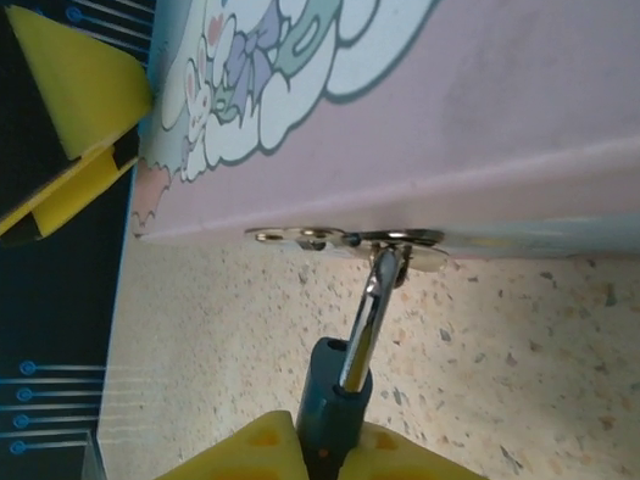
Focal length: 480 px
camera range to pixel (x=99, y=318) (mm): 655
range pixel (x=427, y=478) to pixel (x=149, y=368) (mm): 385
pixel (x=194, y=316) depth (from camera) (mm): 318
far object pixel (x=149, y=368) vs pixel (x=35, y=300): pixel (x=35, y=300)
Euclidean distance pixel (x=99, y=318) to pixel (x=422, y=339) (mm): 624
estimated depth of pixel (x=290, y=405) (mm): 195
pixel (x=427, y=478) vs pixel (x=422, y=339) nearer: pixel (x=427, y=478)
